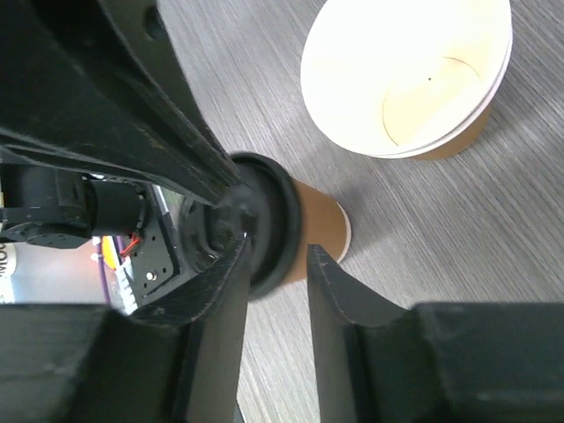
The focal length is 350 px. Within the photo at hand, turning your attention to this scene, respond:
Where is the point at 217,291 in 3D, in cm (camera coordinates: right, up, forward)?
(-1.7, -2.1, 9.1)

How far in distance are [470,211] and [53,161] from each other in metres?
0.225

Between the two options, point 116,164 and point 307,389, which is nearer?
point 116,164

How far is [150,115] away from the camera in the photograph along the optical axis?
0.107 m

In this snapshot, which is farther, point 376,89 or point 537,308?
point 376,89

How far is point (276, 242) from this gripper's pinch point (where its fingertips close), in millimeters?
26

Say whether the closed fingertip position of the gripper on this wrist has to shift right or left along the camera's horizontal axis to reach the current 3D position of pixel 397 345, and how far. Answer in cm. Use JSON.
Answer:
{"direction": "right", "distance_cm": 1.8}

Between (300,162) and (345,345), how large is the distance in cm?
24.1

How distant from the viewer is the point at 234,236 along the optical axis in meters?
0.186

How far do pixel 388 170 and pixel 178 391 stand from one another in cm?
22.2

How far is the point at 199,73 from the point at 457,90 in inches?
10.51

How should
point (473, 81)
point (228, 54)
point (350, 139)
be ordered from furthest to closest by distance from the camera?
1. point (228, 54)
2. point (473, 81)
3. point (350, 139)

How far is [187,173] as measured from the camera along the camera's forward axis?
129 mm

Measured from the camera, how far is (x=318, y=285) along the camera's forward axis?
10.5cm

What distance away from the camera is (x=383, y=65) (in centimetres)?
21.5

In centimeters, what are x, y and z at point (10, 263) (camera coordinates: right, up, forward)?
(-50.4, -9.8, 63.0)

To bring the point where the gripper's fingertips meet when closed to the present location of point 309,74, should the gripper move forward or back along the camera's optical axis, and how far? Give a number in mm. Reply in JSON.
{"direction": "forward", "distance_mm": 21}

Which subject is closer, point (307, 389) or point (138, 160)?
point (138, 160)

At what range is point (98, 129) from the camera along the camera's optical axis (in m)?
0.091

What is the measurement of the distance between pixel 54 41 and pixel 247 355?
0.996 ft

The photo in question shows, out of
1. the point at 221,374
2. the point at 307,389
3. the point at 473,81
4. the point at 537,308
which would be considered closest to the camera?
the point at 537,308

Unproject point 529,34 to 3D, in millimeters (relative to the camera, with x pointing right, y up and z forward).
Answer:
(148, 106, 206)

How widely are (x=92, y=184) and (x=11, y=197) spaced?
83 mm

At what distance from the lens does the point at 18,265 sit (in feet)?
2.093

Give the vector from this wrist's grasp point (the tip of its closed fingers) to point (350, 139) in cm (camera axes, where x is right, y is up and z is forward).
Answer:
(3.4, 5.1, 1.2)

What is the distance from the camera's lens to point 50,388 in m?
0.030

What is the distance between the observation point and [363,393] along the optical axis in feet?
0.198
